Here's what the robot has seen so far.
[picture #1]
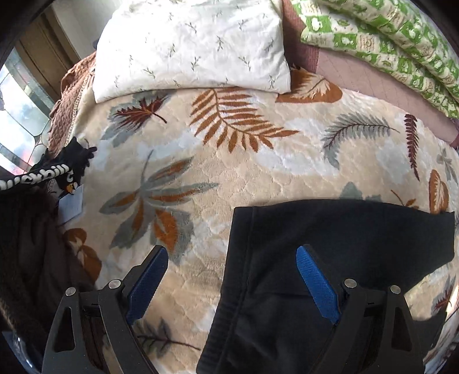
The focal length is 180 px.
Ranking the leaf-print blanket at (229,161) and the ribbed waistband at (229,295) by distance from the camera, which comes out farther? The leaf-print blanket.
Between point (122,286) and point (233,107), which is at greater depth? Point (233,107).
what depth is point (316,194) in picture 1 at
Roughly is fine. 23 cm.
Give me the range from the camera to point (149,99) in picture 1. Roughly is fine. 31 cm.
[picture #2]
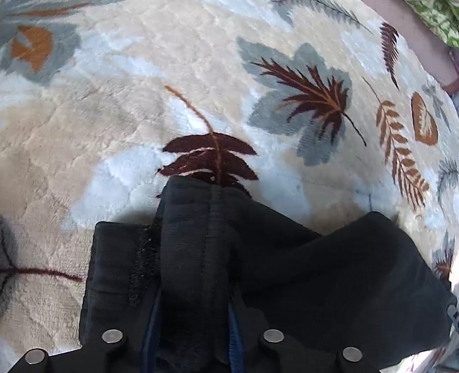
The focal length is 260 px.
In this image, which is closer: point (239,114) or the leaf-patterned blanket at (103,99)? The leaf-patterned blanket at (103,99).
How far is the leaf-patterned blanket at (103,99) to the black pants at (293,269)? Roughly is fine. 17 cm.
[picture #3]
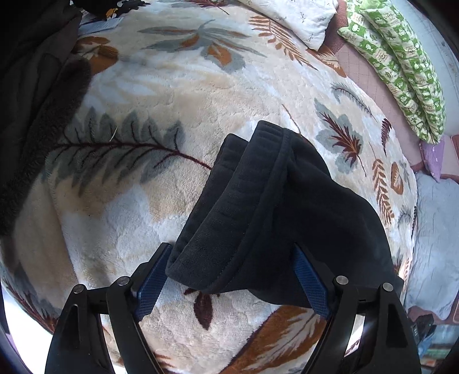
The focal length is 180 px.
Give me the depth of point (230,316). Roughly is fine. 13 cm.
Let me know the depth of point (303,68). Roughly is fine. 26 cm.
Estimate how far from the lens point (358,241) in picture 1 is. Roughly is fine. 19 cm.
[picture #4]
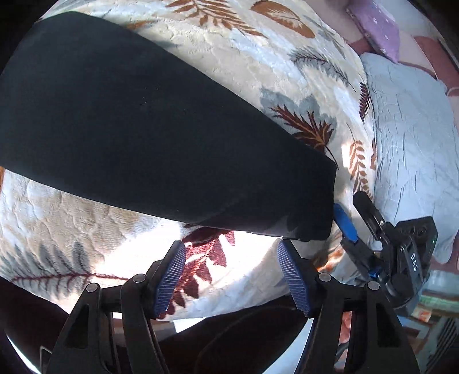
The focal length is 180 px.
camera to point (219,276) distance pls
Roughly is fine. 21 cm.
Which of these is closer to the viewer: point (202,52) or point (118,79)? Point (118,79).
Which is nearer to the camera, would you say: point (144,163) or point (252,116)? Point (144,163).
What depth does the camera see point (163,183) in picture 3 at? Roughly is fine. 13 cm.
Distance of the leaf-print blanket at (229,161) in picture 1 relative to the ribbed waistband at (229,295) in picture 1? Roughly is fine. 17 cm.
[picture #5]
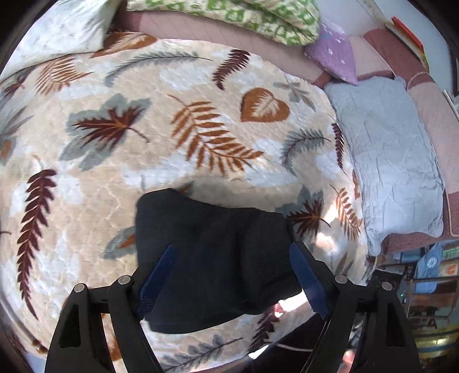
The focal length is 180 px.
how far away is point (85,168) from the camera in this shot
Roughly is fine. 16 cm.
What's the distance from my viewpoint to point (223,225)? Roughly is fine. 19 cm.
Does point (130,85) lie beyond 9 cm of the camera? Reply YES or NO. YES.
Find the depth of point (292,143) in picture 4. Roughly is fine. 21 cm.
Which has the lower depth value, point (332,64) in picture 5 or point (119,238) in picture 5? Point (119,238) in picture 5.
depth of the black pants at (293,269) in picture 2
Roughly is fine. 17 cm.
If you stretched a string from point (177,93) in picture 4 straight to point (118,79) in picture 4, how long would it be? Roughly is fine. 7 cm.
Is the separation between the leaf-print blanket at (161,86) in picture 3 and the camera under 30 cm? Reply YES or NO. YES.
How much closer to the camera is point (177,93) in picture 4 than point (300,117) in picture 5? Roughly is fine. 21 cm.
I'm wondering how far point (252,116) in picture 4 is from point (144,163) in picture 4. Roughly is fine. 13 cm.
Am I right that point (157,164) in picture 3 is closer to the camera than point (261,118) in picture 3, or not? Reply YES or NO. YES.
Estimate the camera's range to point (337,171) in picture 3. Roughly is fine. 23 cm.
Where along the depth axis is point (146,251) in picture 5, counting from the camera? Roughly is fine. 16 cm.
